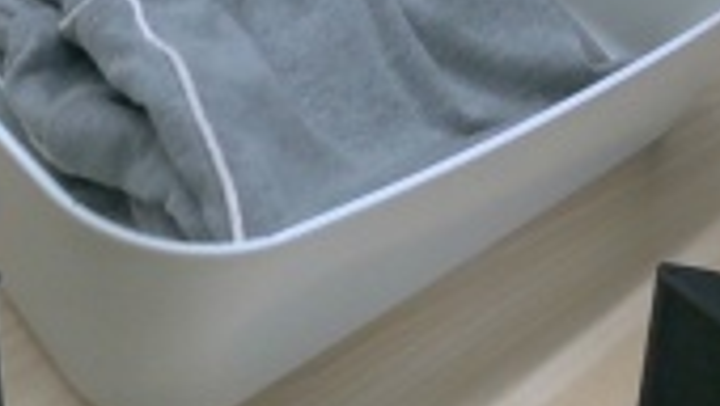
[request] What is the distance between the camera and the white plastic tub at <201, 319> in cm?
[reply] approximately 19.2 centimeters
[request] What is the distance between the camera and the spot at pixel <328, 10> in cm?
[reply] approximately 32.8 centimeters
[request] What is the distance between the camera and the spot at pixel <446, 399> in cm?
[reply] approximately 27.4 centimeters
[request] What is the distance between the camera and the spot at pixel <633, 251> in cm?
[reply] approximately 33.2 centimeters
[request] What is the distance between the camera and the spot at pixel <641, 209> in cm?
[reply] approximately 34.7 centimeters
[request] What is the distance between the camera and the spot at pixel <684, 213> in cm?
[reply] approximately 34.9 centimeters
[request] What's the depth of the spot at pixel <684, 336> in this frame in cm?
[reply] approximately 9.3 centimeters
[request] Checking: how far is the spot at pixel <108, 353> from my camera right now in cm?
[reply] approximately 21.0 centimeters
